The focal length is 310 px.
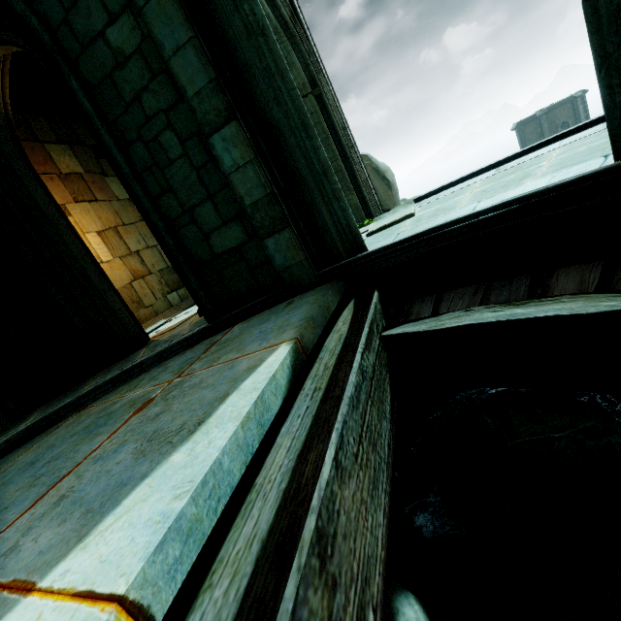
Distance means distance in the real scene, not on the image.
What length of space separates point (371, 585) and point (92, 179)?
1026cm

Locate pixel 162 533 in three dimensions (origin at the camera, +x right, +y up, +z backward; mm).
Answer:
(-516, -777, -1083)

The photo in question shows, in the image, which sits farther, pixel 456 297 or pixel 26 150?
pixel 26 150

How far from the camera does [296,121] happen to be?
3.29 metres

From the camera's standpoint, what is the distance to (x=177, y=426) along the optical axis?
6.13 feet

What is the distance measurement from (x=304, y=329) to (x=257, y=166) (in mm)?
1956

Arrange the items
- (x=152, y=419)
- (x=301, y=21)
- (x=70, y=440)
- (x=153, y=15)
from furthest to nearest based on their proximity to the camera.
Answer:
(x=301, y=21) → (x=153, y=15) → (x=70, y=440) → (x=152, y=419)

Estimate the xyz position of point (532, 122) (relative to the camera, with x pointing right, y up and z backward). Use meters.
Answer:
(26.20, 22.18, -36.69)

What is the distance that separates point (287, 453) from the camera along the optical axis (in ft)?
4.72

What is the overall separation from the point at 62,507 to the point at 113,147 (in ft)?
12.2

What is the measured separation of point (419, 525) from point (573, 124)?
48.6 metres

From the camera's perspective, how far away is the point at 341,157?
7227 millimetres

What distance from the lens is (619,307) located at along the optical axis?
162cm

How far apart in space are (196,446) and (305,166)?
2.99m

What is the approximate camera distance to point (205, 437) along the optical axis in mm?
1578

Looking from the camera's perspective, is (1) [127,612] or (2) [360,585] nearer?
(1) [127,612]

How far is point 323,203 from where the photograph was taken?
3.53 metres

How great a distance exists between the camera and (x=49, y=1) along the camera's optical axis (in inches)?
129

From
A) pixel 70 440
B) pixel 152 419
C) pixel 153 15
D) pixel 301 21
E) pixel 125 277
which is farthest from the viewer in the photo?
pixel 125 277

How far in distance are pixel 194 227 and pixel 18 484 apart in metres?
2.88

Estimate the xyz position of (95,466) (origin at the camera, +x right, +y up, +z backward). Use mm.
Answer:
(-1316, -954, -1901)

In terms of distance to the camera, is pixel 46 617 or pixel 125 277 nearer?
pixel 46 617

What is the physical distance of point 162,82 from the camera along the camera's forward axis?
328 centimetres
